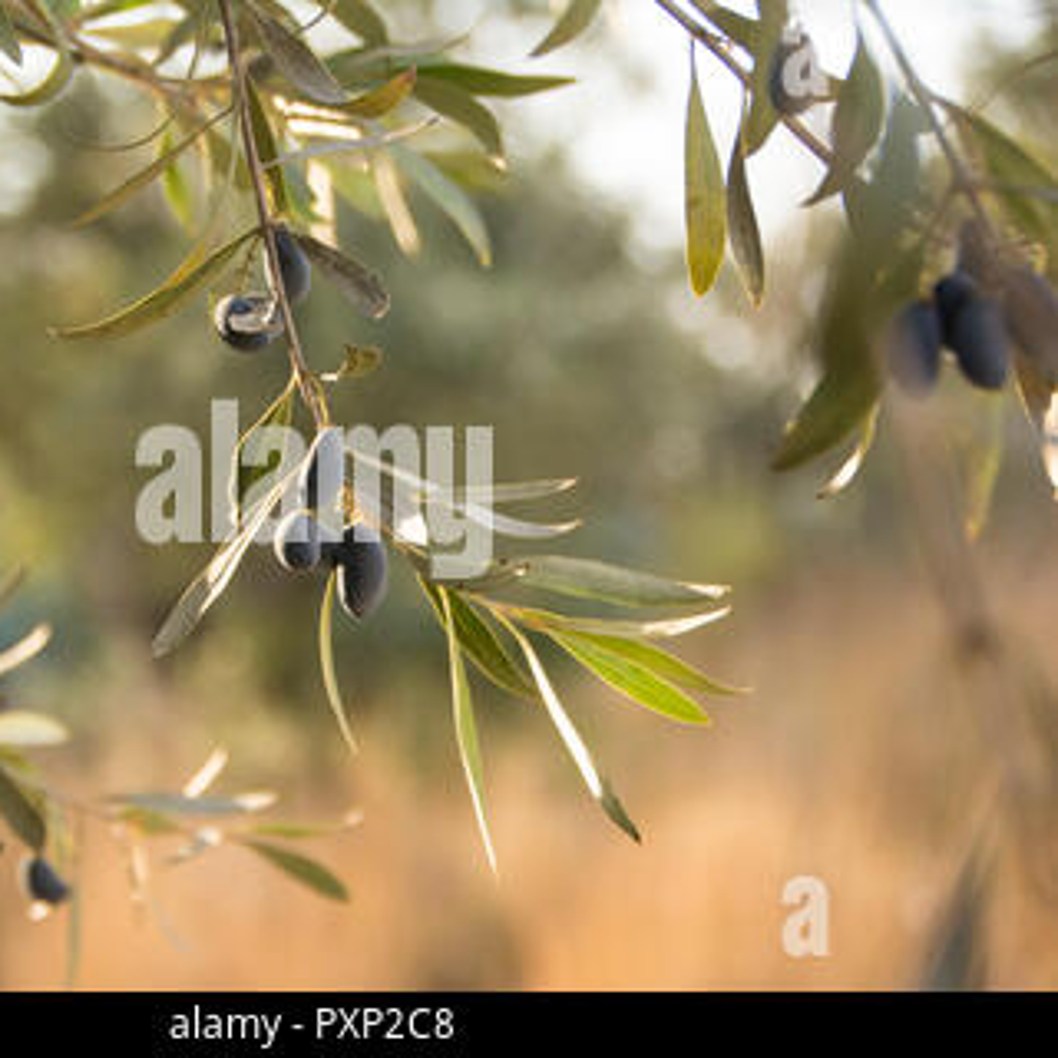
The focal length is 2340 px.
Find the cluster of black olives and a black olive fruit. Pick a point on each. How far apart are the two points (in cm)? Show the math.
Cluster of black olives: at (328, 543), depth: about 47.3 cm
Black olive fruit: at (362, 570), depth: about 46.6 cm
Offset in the image plane: about 0.8 cm
Depth offset = 47.3 - 46.6 = 0.7 cm
Total distance = sqrt(offset in the image plane^2 + depth offset^2) = sqrt(0.8^2 + 0.7^2) = 1.1 cm
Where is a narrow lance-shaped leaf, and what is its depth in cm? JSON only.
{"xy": [467, 732], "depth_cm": 50.5}
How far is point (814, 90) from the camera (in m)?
0.461
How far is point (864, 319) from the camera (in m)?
0.428
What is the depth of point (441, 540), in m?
0.497
